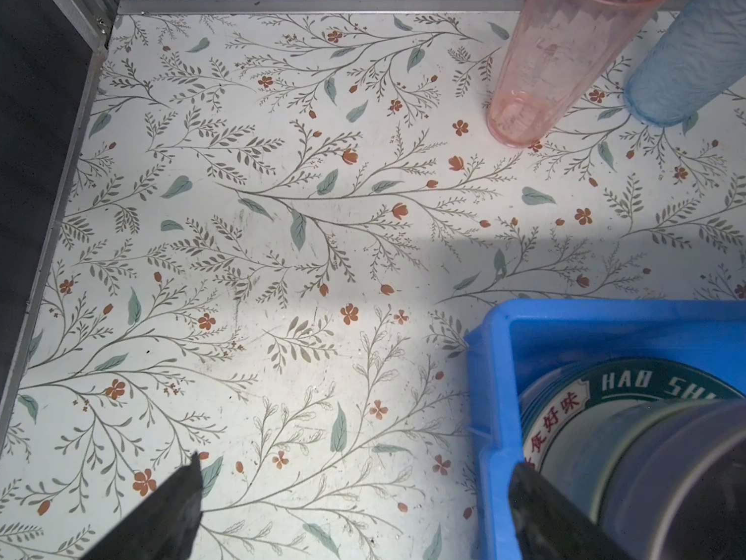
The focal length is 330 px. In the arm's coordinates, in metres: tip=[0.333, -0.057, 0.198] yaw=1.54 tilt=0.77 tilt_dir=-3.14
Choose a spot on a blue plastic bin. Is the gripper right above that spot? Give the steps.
Blue plastic bin: pixel (643, 328)
Spot straight below the gripper: (356, 432)
Error right in the picture ≈ 0.175 m
Error up in the picture ≈ 0.059 m
Picture right, in the arm's axes = (cos(yaw), sin(yaw)) = (cos(1.54), sin(1.54)) = (0.031, 1.000)
Picture up, in the arm's axes = (-sin(yaw), cos(yaw)) = (-1.000, 0.031)
Move = error right × picture right + error up × picture up = 0.175 × (0.031, 1.000) + 0.059 × (-1.000, 0.031) = (-0.054, 0.177) m
Goal = tip + move = (0.333, -0.057) + (-0.054, 0.177) = (0.279, 0.120) m
Length of the move = √((-0.054)² + 0.177²) = 0.185 m
Lined up (within 0.02 m)? 0.185 ≥ 0.02, so no
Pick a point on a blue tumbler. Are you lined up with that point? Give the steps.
Blue tumbler: pixel (725, 32)
Spot straight below the gripper: (356, 432)
Error right in the picture ≈ 0.285 m
Error up in the picture ≈ 0.269 m
Picture right, in the arm's axes = (cos(yaw), sin(yaw)) = (cos(1.54), sin(1.54)) = (0.031, 1.000)
Picture up, in the arm's axes = (-sin(yaw), cos(yaw)) = (-1.000, 0.031)
Move = error right × picture right + error up × picture up = 0.285 × (0.031, 1.000) + 0.269 × (-1.000, 0.031) = (-0.260, 0.293) m
Goal = tip + move = (0.333, -0.057) + (-0.260, 0.293) = (0.073, 0.236) m
Length of the move = √((-0.260)² + 0.293²) = 0.392 m
Lined up (within 0.02 m)? 0.392 ≥ 0.02, so no
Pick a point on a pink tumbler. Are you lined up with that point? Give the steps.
Pink tumbler: pixel (574, 30)
Spot straight below the gripper: (356, 432)
Error right in the picture ≈ 0.148 m
Error up in the picture ≈ 0.238 m
Picture right, in the arm's axes = (cos(yaw), sin(yaw)) = (cos(1.54), sin(1.54)) = (0.031, 1.000)
Picture up, in the arm's axes = (-sin(yaw), cos(yaw)) = (-1.000, 0.031)
Move = error right × picture right + error up × picture up = 0.148 × (0.031, 1.000) + 0.238 × (-1.000, 0.031) = (-0.233, 0.155) m
Goal = tip + move = (0.333, -0.057) + (-0.233, 0.155) = (0.100, 0.098) m
Length of the move = √((-0.233)² + 0.155²) = 0.280 m
Lined up (within 0.02 m)? 0.280 ≥ 0.02, so no
